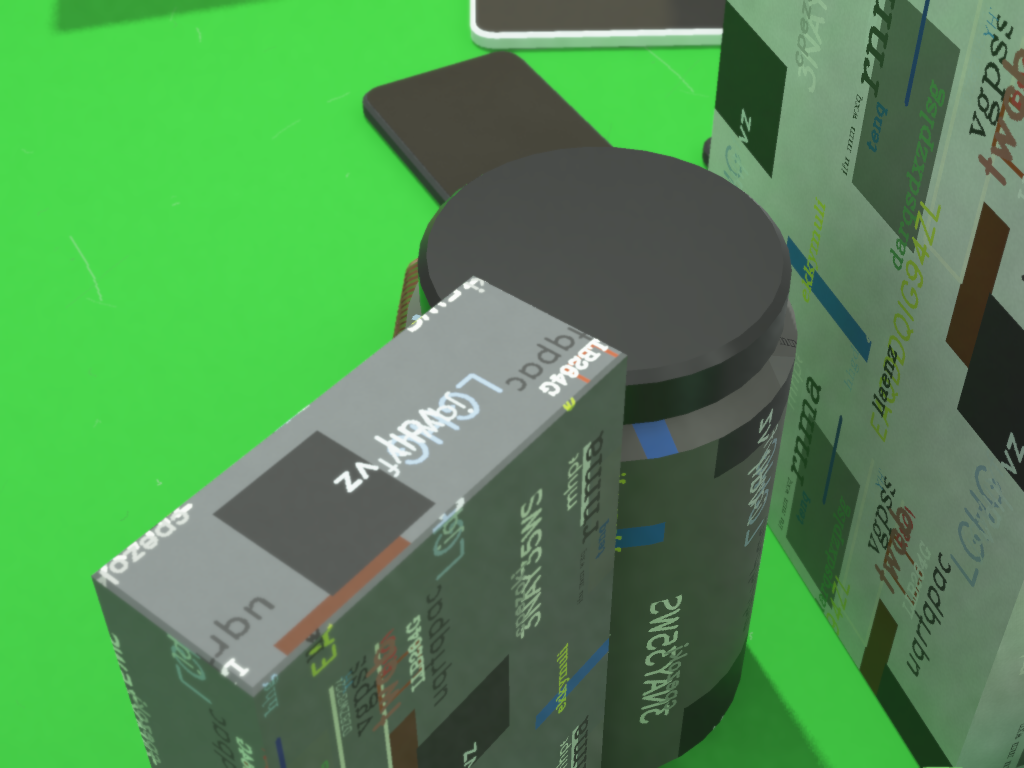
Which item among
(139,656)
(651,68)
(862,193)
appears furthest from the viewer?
(651,68)

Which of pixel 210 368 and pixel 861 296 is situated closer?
pixel 861 296

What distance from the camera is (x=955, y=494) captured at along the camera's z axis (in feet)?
1.125

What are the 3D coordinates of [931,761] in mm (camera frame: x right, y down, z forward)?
(108, 97, 387)

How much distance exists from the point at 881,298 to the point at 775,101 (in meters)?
0.063

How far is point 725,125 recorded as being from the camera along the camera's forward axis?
416 millimetres

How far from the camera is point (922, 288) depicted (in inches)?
13.20

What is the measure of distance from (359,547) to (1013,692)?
0.647 ft

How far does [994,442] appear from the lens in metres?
0.322

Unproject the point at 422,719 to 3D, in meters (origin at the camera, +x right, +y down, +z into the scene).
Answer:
(-0.016, 0.059, 0.263)

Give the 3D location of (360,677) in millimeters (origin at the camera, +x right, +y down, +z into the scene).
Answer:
(-24, 46, 237)

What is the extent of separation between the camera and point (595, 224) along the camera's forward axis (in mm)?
327

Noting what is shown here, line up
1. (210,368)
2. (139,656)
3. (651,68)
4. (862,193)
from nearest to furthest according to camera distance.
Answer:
(139,656)
(862,193)
(210,368)
(651,68)

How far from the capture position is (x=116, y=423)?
0.489 m

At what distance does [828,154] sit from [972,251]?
0.199 ft

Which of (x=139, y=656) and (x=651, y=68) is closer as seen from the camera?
(x=139, y=656)

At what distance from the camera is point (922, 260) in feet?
1.091

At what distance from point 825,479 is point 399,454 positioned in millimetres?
193

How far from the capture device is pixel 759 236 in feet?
1.062

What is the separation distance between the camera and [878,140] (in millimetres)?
338

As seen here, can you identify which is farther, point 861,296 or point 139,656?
point 861,296

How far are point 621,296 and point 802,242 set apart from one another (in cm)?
9.5
